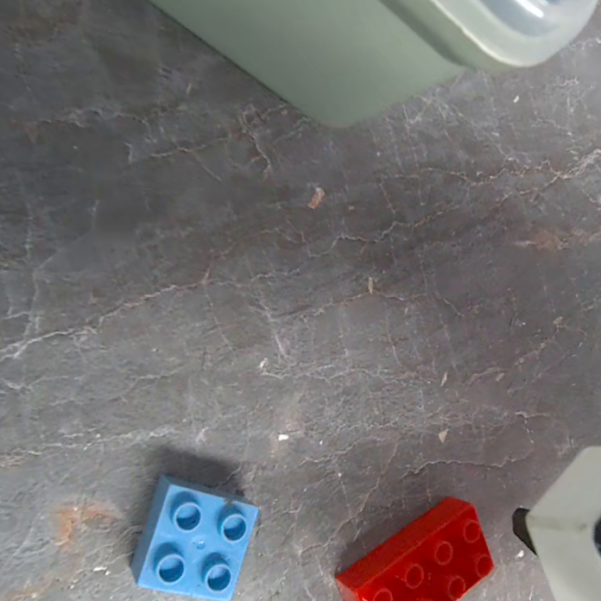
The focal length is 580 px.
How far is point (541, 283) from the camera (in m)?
0.296
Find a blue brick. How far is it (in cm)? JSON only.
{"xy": [195, 540], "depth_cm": 19.3}
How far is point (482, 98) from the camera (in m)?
0.273
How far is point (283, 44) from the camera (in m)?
0.182
